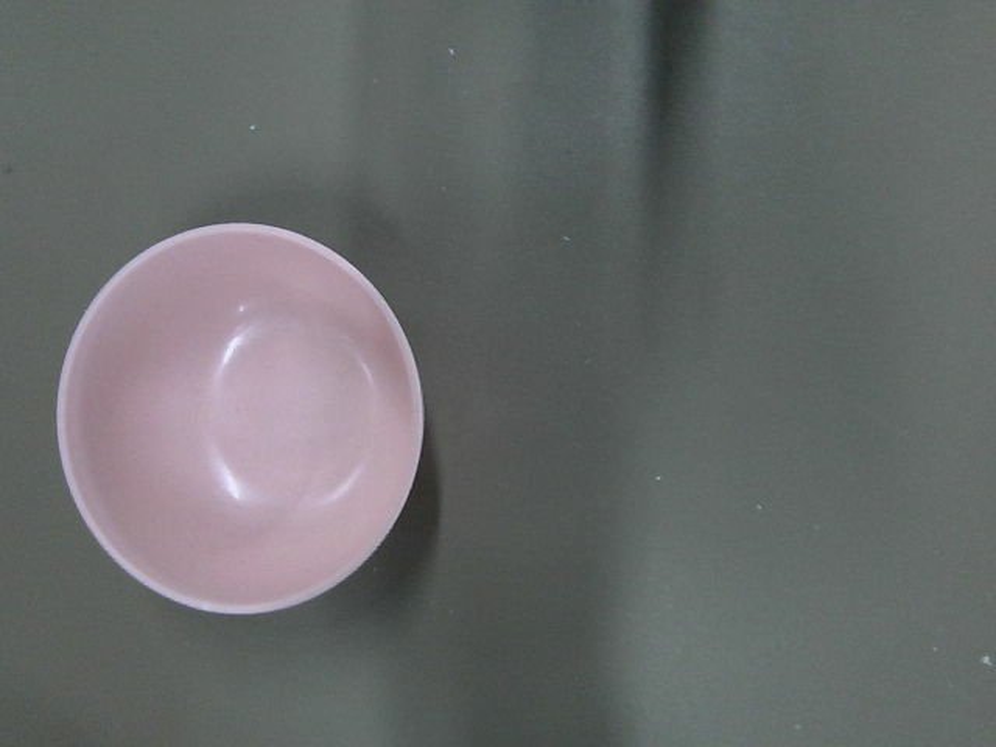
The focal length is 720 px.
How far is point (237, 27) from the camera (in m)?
0.314
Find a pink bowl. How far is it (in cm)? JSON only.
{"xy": [240, 396], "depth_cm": 30.5}
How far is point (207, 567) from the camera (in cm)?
27.3
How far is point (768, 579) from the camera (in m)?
0.281
